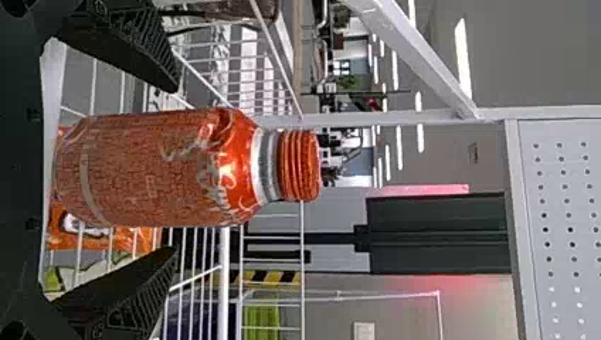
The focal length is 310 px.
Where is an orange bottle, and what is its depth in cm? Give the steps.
Position in the image: (177, 167)
Endpoints: (55, 167), (319, 167)
Size in the image = 319 - 55 = 264 px
Real size ≈ 12.8 cm
Depth = focal length * real size / size in the image = 310 * 12.8 / 264 = 15.0 cm
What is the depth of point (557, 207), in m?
0.341
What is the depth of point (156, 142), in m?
0.143
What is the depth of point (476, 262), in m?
1.209
